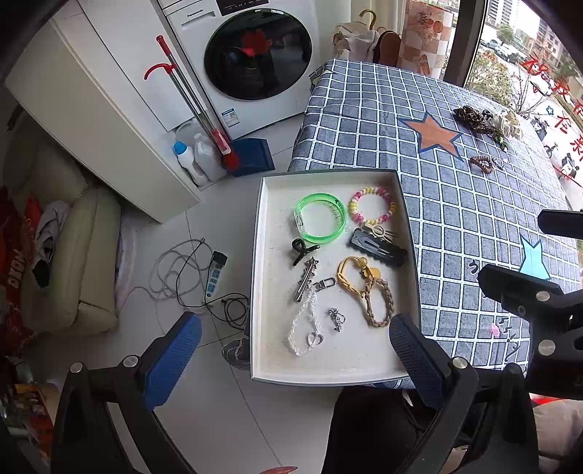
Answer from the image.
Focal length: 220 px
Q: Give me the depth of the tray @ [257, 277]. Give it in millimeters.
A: 299 mm
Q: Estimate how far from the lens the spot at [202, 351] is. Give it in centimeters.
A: 84.0 cm
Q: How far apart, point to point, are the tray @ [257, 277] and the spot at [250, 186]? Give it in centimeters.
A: 86.0 cm
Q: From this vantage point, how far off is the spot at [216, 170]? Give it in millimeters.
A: 1049 mm
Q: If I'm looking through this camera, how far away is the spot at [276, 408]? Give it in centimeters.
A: 72.2 cm
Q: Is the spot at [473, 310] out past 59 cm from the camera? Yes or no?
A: no
